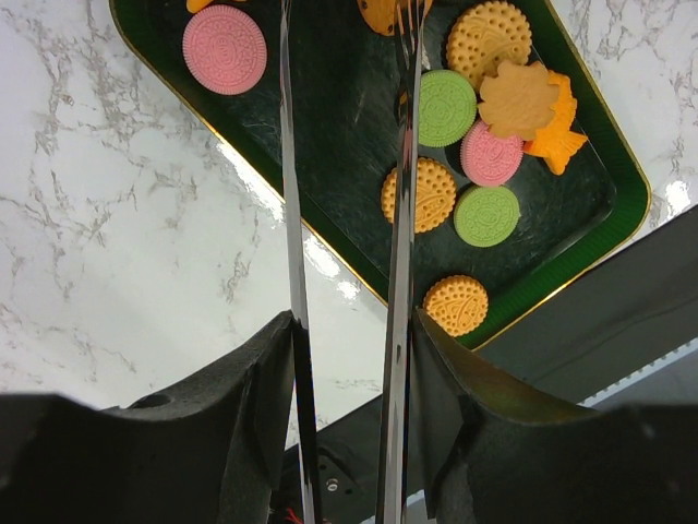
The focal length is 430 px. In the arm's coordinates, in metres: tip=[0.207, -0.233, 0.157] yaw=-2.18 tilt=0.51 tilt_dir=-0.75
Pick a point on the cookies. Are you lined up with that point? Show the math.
Cookies: pixel (447, 108)
Where the gripper would land: (336, 211)
Offset right in the image ≈ 0.065 m
Offset up in the image ≈ 0.065 m
Image right, in the arm's axes = (cos(yaw), sin(yaw)) = (cos(-2.18), sin(-2.18)) = (-0.572, -0.820)
Image up, in the arm's axes = (-sin(yaw), cos(yaw)) = (0.820, -0.572)
Move = offset right * image right + offset up * image up = 0.065 * (-0.572, -0.820) + 0.065 * (0.820, -0.572) = (0.016, -0.090) m
Goal = tip + move = (0.207, -0.233) + (0.016, -0.090) = (0.223, -0.323) m
Distance to move = sqrt(0.016^2 + (-0.090)^2) = 0.091 m
Lined up (within 0.02 m)? 0.091 >= 0.02, so no
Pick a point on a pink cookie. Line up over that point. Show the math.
Pink cookie: pixel (225, 49)
Where the gripper would land: (336, 211)
Offset right in the image ≈ -0.059 m
Offset up in the image ≈ 0.095 m
Image right, in the arm's axes = (cos(yaw), sin(yaw)) = (cos(-2.18), sin(-2.18)) = (-0.572, -0.820)
Image up, in the arm's axes = (-sin(yaw), cos(yaw)) = (0.820, -0.572)
Move = offset right * image right + offset up * image up = -0.059 * (-0.572, -0.820) + 0.095 * (0.820, -0.572) = (0.112, -0.006) m
Goal = tip + move = (0.207, -0.233) + (0.112, -0.006) = (0.319, -0.239) m
Distance to move = sqrt(0.112^2 + (-0.006)^2) = 0.112 m
Lined up already (within 0.02 m)? 0.112 >= 0.02, so no
